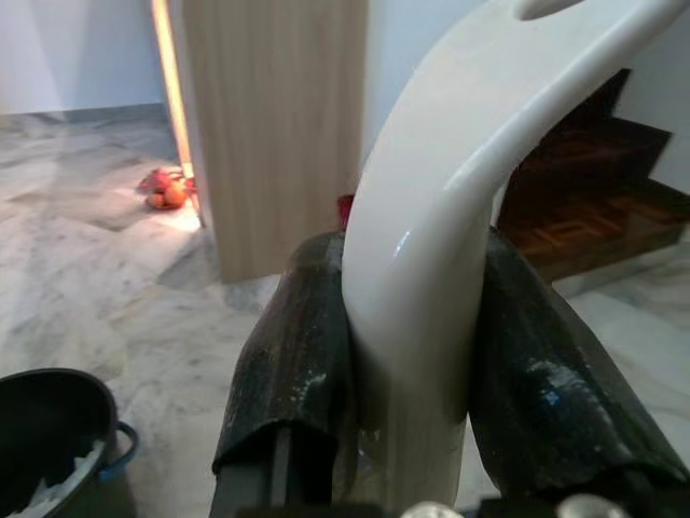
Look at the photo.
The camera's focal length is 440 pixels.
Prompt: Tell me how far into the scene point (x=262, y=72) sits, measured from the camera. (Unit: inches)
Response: 41.5 in

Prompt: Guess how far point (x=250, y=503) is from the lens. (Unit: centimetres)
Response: 7.4 cm

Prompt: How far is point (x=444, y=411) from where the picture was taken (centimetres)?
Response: 7.1 cm

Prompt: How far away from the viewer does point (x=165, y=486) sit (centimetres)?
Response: 85.5 cm

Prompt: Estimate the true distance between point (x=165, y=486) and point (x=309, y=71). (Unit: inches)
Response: 38.5 in

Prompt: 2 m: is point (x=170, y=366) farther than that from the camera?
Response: No

